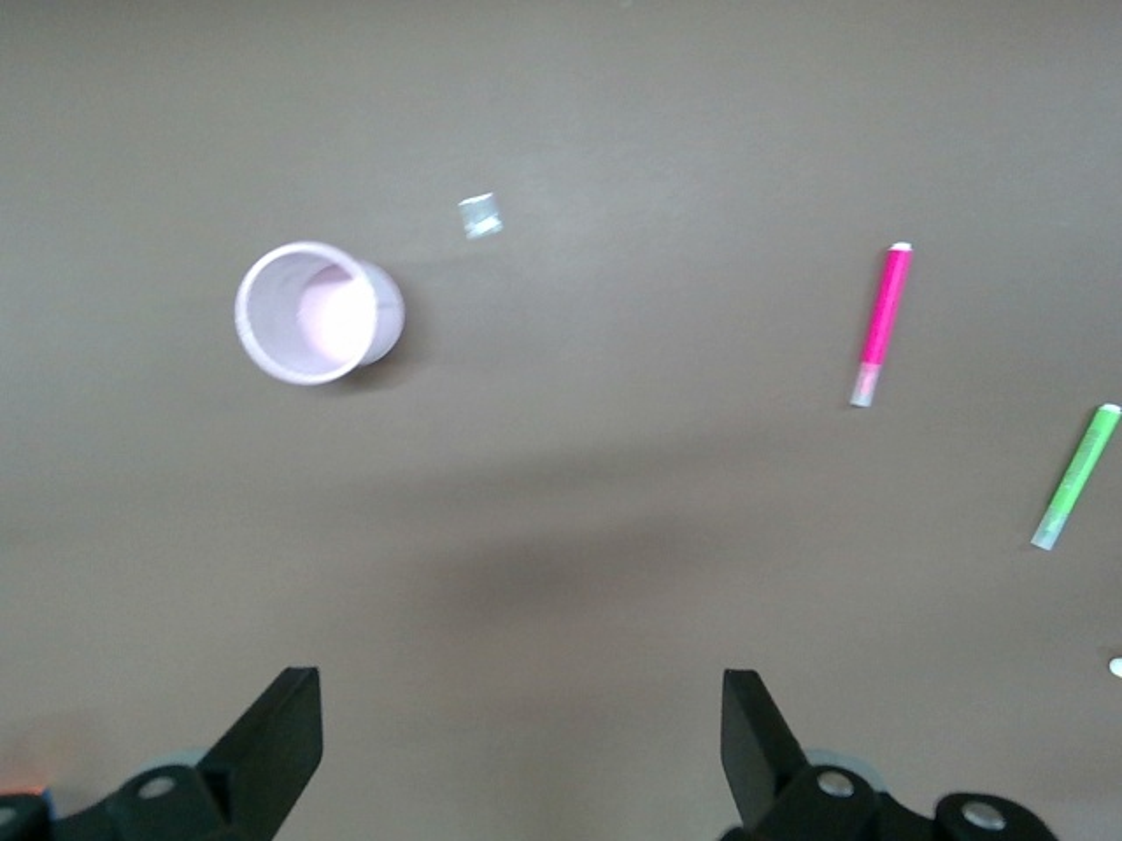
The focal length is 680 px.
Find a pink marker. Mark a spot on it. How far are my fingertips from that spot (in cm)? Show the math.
Where the fingertips would meet: pixel (523, 684), depth ≈ 16.4 cm
Pink marker: pixel (898, 261), depth ≈ 52.8 cm
Forward = object depth - fingertip depth = 52.8 - 16.4 = 36.4 cm
Right of the fingertips ≈ 27.0 cm
Down from the fingertips ≈ -19.2 cm
Distance = √(forward² + right² + down²) = √(36.4² + 27.0² + (-19.2)²) = 49.2 cm
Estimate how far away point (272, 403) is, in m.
0.543
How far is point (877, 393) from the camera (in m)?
0.553
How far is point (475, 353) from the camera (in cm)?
54.1
